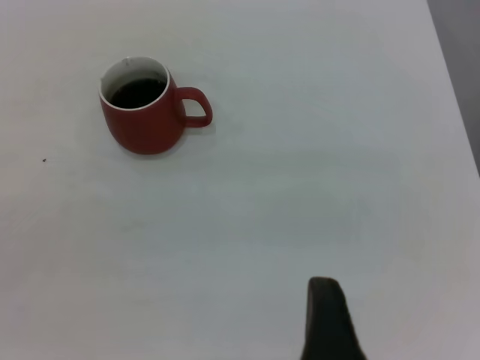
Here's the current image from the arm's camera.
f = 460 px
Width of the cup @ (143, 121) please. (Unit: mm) 96 mm
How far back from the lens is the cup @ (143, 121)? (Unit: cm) 51.9 cm
